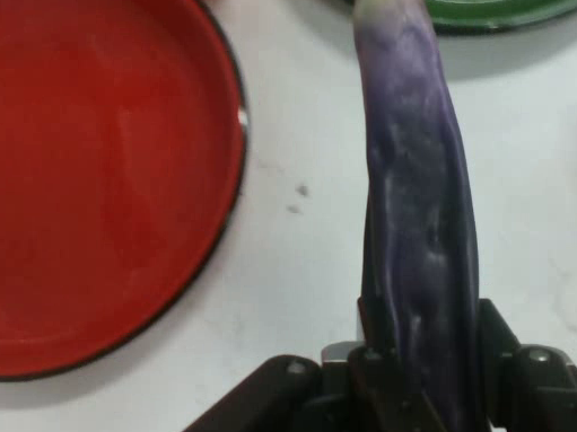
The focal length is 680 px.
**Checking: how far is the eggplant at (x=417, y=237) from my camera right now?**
6.5 in

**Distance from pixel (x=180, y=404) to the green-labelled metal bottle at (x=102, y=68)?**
Not found

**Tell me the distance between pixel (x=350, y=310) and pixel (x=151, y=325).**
4.0 in

